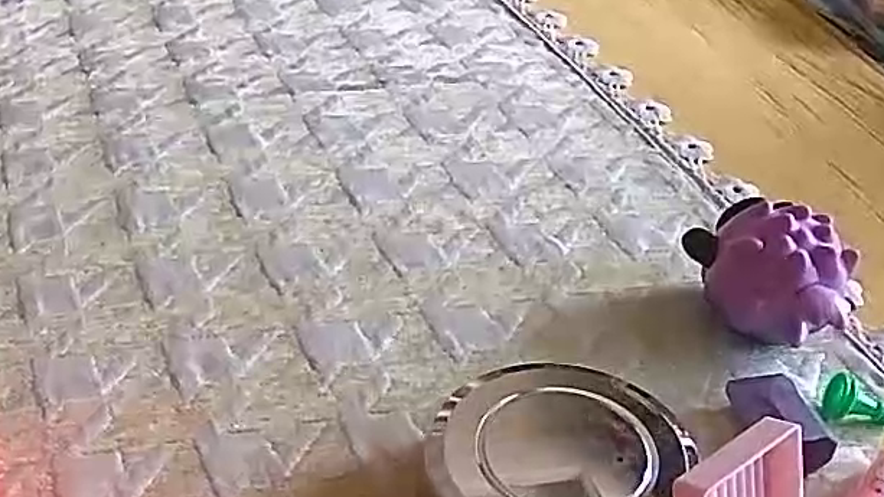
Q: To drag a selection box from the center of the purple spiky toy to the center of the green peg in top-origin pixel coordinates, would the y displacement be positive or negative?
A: Positive
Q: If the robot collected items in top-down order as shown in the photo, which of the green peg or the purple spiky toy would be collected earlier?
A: The purple spiky toy
